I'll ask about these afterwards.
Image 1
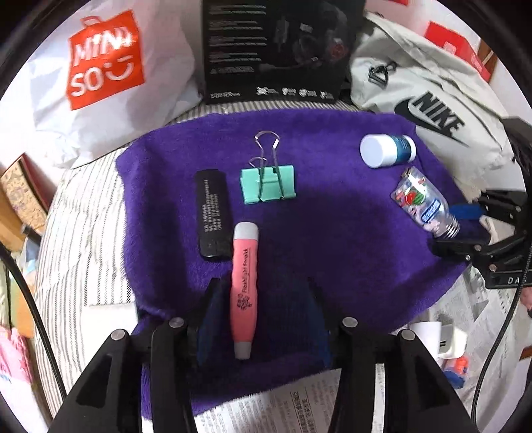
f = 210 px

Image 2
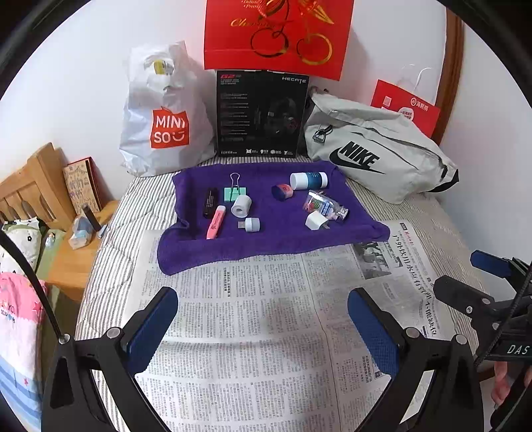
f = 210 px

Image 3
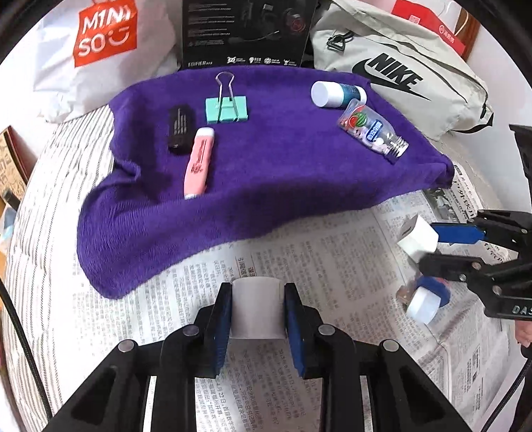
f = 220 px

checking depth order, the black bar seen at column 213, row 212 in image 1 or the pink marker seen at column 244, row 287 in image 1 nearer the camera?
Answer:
the pink marker
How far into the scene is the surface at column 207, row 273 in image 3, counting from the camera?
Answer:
approximately 12.8 centimetres
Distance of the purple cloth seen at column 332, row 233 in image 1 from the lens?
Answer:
approximately 15.4 centimetres
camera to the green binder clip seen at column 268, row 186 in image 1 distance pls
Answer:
approximately 15.7 centimetres
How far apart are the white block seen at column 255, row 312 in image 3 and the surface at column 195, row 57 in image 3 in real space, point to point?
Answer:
approximately 37.1 centimetres
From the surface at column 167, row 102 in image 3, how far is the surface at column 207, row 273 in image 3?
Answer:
approximately 19.9 centimetres
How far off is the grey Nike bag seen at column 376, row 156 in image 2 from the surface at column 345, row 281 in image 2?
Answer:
approximately 30.3 centimetres
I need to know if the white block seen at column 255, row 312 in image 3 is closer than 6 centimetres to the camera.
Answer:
no
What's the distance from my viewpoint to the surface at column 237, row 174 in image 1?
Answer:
approximately 17.3 centimetres
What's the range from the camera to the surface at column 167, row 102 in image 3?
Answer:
approximately 20.3 centimetres
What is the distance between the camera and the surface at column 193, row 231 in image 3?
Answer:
approximately 11.8 centimetres
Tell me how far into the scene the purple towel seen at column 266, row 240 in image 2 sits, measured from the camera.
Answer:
approximately 29.6 centimetres
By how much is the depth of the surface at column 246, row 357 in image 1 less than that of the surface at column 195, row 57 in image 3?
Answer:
17.0 centimetres
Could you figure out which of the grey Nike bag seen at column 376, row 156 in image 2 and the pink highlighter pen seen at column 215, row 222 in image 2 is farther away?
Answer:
the grey Nike bag
